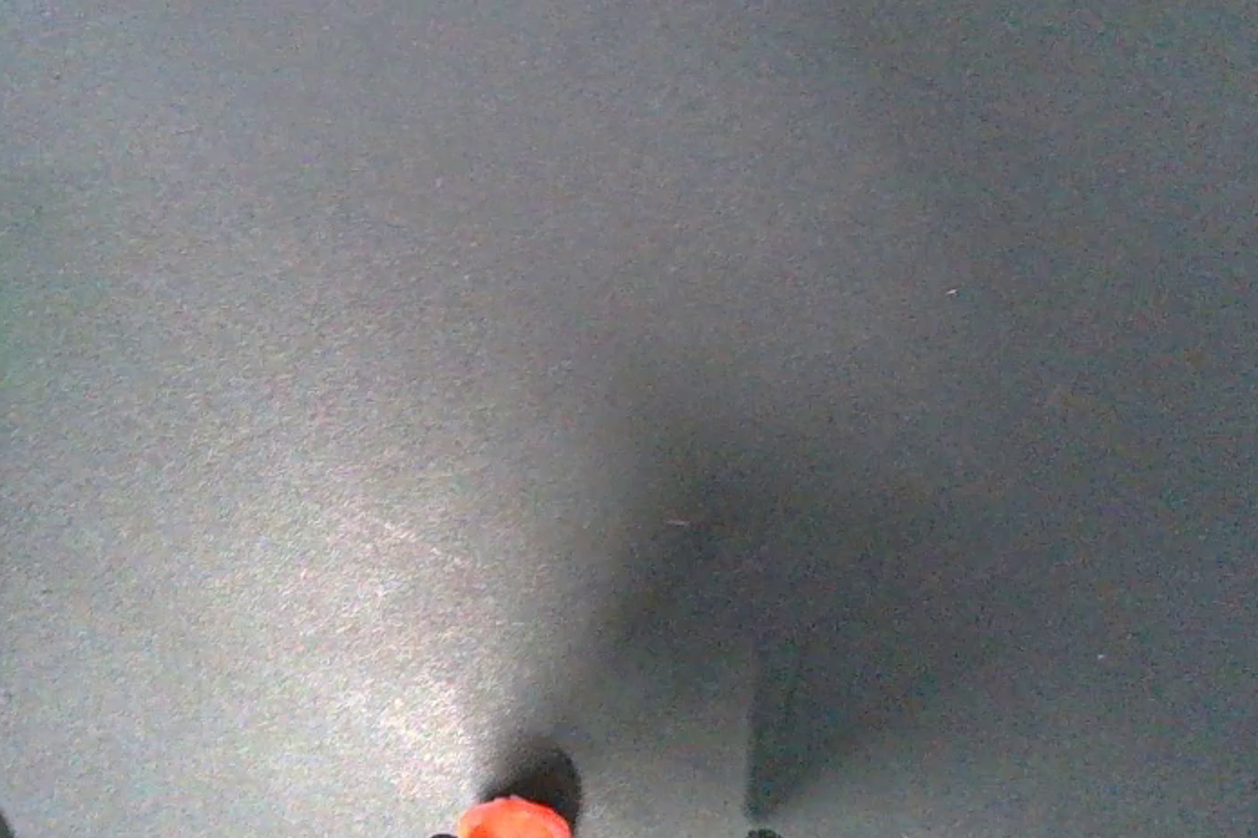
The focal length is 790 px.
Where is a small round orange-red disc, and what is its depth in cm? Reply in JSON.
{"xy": [513, 831], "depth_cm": 11.4}
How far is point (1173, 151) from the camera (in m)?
0.10
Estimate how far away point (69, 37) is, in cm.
12.5
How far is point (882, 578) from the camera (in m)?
0.11
